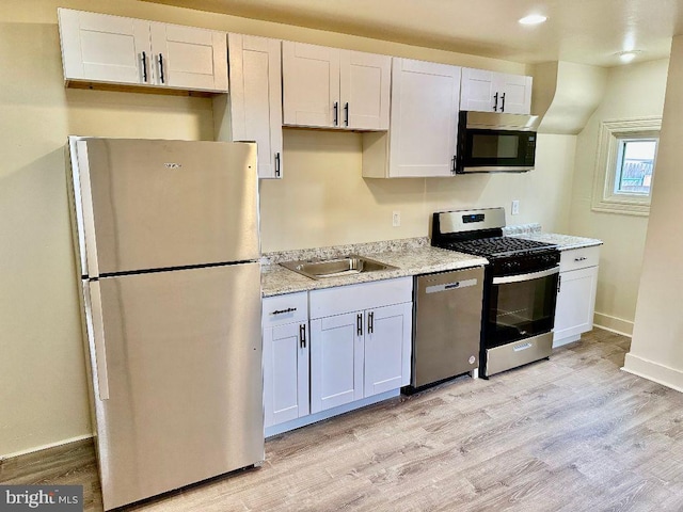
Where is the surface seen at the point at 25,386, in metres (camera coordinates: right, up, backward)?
(-1.71, -0.71, -2.47)

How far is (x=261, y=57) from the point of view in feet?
8.20

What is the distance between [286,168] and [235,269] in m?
1.08

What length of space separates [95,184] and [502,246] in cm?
287

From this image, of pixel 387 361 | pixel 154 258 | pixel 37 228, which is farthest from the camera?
pixel 387 361

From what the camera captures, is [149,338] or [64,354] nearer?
[149,338]

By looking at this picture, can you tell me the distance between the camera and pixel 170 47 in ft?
7.42

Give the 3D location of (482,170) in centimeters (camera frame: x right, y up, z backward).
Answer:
(107, 65, -346)

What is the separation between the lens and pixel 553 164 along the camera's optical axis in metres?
4.45

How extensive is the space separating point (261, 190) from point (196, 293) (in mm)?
1065

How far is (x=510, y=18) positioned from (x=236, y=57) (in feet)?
5.33

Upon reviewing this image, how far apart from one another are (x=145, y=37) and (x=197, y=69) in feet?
0.88

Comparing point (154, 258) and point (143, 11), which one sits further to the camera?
point (143, 11)

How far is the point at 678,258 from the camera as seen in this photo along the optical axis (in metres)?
3.22

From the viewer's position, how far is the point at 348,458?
2527mm

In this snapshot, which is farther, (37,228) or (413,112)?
(413,112)

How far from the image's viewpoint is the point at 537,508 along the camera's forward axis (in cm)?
216

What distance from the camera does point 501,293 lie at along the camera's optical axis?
3.37m

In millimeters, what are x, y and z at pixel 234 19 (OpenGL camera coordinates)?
(-627, 1382, -2680)

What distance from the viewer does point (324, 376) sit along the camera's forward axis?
2.74 meters

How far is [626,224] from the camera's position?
14.0ft

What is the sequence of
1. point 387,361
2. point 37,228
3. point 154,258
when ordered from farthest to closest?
point 387,361, point 37,228, point 154,258

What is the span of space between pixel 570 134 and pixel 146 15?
386 cm
